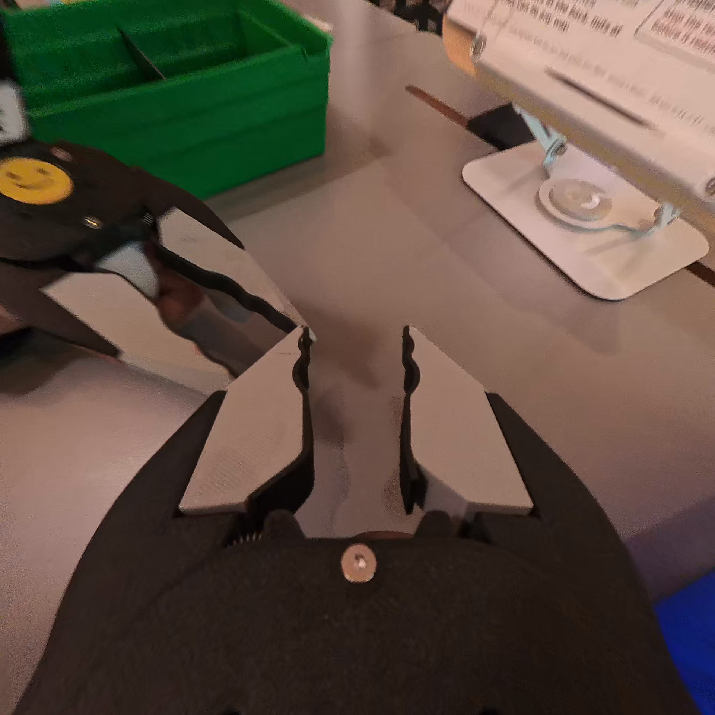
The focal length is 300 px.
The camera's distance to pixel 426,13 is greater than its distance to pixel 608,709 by 223.5 centimetres.
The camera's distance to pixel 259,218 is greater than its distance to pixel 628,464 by 10.4 centimetres.
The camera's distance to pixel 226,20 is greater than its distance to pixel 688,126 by 19.6 centimetres.
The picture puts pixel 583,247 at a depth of 29.7 centimetres.
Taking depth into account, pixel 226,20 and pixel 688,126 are 48.7 centimetres apart.
